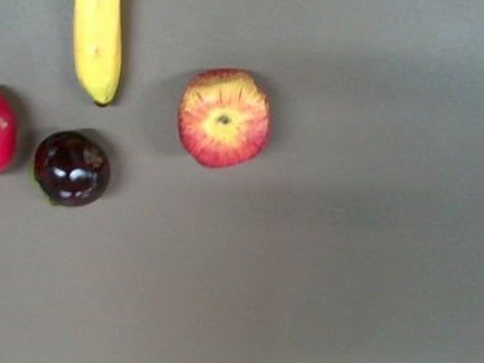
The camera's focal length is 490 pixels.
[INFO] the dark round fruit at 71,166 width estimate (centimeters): 5.8
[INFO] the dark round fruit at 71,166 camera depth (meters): 0.371
